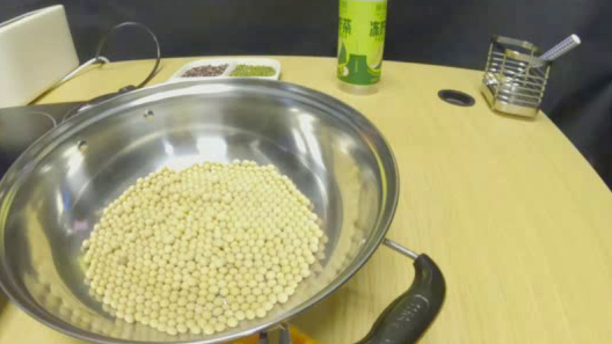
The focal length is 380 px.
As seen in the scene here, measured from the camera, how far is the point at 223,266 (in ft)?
0.745

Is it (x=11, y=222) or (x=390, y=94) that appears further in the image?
(x=390, y=94)

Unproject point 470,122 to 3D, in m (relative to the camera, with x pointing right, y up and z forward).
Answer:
(0.213, 0.074, 0.447)

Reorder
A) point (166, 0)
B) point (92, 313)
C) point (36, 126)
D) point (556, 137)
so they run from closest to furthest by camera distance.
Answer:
point (92, 313) < point (36, 126) < point (556, 137) < point (166, 0)

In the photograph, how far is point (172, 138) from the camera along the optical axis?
31.5 centimetres

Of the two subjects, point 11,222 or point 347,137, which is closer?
point 11,222

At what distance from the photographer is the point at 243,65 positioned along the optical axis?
574mm

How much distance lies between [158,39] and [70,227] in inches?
25.31

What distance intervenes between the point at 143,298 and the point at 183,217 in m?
0.079

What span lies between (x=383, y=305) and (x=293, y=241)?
0.250ft

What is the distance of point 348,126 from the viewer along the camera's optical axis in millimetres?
271

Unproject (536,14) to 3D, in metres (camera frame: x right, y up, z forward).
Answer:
(0.515, 0.396, 0.639)

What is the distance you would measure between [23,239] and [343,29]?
44.4 centimetres

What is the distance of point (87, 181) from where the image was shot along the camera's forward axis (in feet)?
0.883

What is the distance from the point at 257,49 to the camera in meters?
0.751

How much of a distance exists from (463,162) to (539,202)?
94 mm

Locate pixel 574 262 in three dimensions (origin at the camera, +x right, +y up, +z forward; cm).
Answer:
(22.6, -8.0, 24.4)

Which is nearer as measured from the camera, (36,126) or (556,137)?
(36,126)

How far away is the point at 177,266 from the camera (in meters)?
0.226

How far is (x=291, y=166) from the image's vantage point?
29.7cm

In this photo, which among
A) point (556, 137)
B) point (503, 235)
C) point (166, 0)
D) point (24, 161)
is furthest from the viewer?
point (166, 0)

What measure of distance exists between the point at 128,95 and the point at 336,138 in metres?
0.187

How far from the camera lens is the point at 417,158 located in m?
0.372
